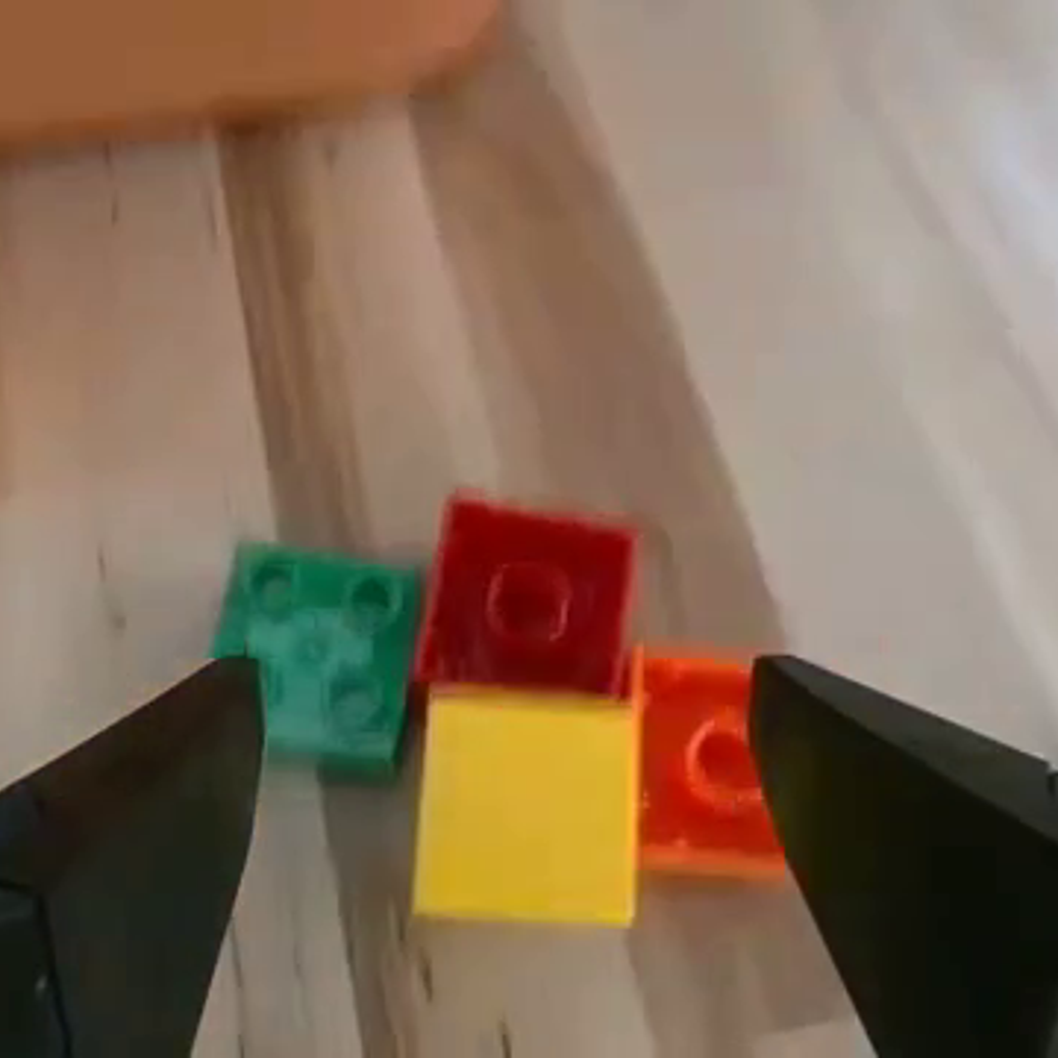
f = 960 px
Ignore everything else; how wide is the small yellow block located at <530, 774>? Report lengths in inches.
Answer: It measures about 1.2 inches.
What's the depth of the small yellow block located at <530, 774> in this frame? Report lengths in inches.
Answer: Its depth is about 5.3 inches.
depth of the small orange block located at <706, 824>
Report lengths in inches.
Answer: 5.5 inches or so.
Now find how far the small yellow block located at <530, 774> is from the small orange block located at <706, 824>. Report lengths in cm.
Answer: Around 2.9 centimeters.
